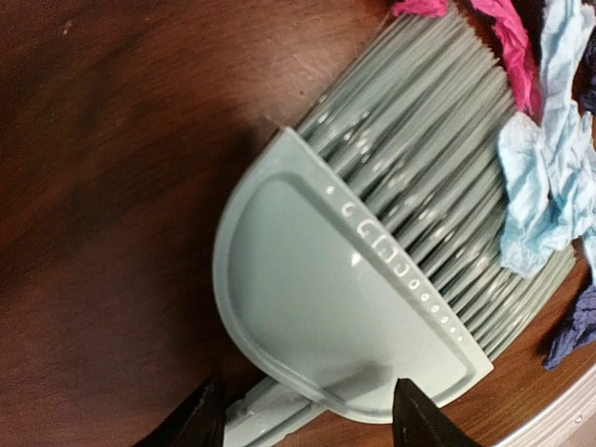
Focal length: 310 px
Input: What's the z-distance of the point at (253, 410) from the camera? Answer in mm. A rough figure will do.
Output: 91 millimeters
Input: What's the z-distance of the point at (440, 400) from the camera? Answer in mm. A rough figure will do.
Output: 105 millimeters
Input: What's the z-distance of the point at (59, 308) from the camera? Answer in mm. A rough figure will do.
Output: 75 millimeters
Input: What's the z-distance of the point at (537, 190) from the camera? Answer in mm. A rough figure will do.
Output: 75 millimeters
